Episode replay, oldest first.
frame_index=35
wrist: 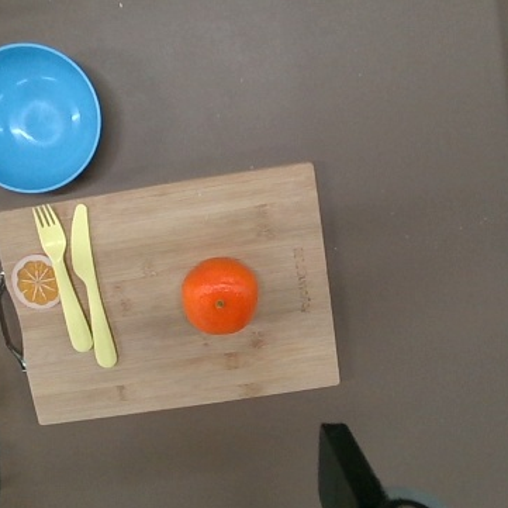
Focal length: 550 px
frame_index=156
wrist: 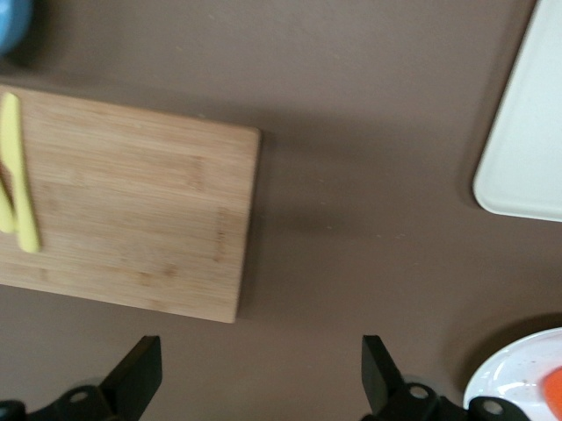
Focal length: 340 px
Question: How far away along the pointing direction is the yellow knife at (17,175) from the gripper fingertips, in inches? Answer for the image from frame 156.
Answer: 7.5 inches

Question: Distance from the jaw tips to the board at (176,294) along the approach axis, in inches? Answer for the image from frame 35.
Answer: 15.6 inches

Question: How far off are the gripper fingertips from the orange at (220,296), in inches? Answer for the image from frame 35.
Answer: 13.4 inches

